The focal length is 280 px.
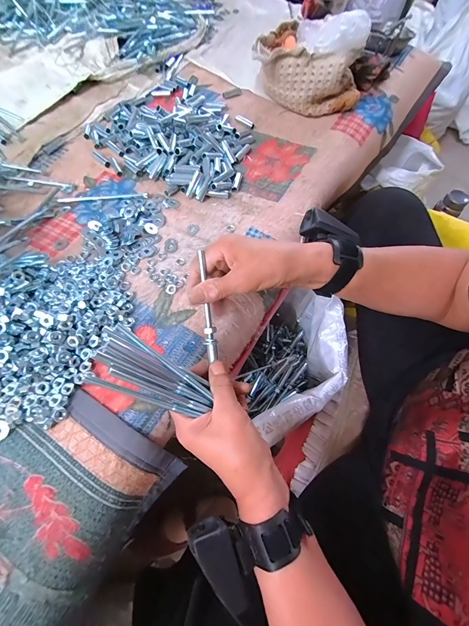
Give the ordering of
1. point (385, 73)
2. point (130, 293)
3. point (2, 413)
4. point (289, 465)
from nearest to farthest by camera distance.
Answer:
point (2, 413), point (130, 293), point (289, 465), point (385, 73)

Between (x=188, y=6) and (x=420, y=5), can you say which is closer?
(x=188, y=6)

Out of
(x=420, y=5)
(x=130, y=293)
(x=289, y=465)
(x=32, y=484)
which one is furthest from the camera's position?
(x=420, y=5)

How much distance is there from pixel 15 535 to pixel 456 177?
5.963 ft

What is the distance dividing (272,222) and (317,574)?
41.4 cm

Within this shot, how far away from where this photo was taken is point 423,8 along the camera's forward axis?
1.029 m

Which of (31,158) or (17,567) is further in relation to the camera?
(31,158)

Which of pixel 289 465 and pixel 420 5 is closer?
pixel 289 465

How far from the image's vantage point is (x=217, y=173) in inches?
18.70

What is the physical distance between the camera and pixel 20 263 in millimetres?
378

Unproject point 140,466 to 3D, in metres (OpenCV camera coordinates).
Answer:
(-0.097, 0.158, 0.294)

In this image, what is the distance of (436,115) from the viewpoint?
1.183 meters

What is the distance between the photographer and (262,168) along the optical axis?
20.08 inches

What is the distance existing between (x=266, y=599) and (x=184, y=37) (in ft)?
3.423

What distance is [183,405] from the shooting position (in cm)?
26.1

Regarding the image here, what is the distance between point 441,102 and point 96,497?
1604mm

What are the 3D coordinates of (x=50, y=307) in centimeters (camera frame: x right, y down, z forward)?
(-22.6, -0.7, 35.0)

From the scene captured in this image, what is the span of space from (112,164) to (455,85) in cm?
130.6

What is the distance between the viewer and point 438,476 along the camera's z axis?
0.864 feet

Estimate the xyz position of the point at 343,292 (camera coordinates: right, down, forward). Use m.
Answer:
(0.124, -0.024, 0.324)

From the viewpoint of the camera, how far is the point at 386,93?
2.066 feet

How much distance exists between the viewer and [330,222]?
323mm

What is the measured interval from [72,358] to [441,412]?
1.299ft
